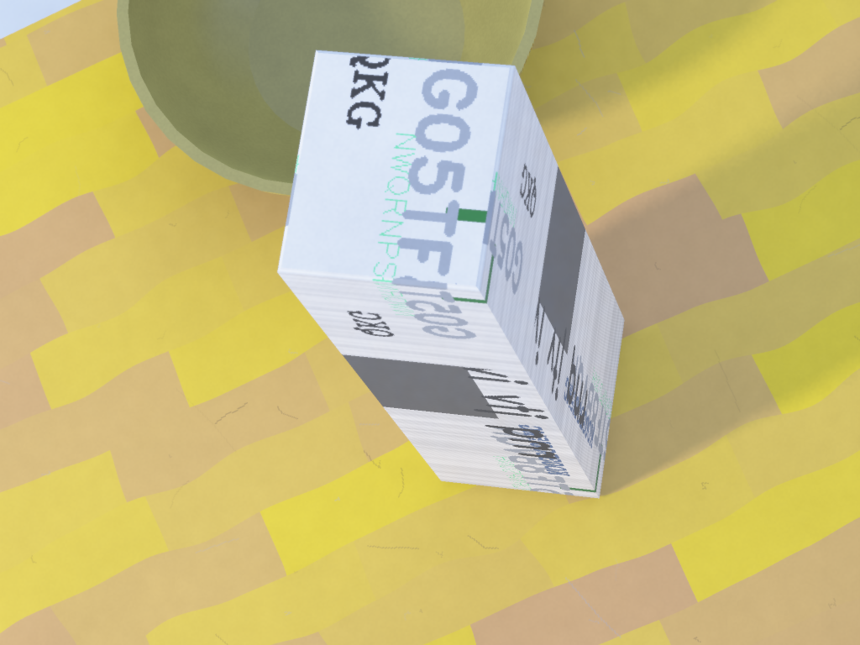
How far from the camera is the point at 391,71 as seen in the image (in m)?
0.562

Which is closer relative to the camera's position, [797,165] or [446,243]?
[446,243]

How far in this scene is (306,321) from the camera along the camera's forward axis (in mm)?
737

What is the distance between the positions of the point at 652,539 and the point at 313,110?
7.35 inches

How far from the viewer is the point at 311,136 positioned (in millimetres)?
561

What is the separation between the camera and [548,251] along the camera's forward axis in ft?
2.007

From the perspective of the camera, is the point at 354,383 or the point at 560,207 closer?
the point at 560,207

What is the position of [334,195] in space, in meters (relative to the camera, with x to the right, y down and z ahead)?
(-0.018, -0.024, 0.557)

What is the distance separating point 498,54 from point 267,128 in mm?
63

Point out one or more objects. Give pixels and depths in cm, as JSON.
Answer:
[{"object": "box", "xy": [454, 269], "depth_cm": 54.8}]

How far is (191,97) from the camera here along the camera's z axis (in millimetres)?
740

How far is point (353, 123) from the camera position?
56.0cm

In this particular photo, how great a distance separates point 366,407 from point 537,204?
0.480 feet

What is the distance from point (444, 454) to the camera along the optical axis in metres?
0.688

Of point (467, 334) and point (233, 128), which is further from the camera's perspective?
point (233, 128)

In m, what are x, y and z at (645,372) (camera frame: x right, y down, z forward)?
(0.053, 0.012, 0.717)

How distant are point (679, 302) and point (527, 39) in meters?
0.076

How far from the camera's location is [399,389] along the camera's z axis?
0.632 m
